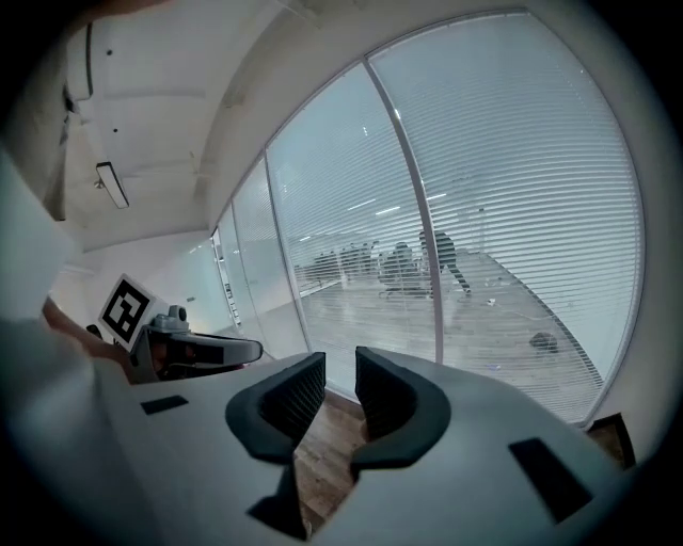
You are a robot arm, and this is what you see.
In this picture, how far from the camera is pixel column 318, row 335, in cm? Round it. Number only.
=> 128
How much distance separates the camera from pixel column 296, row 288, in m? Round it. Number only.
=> 1.33
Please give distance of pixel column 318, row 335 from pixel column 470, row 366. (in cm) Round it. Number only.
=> 107
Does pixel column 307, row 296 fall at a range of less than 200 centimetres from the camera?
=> yes
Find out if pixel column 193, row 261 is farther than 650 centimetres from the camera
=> no
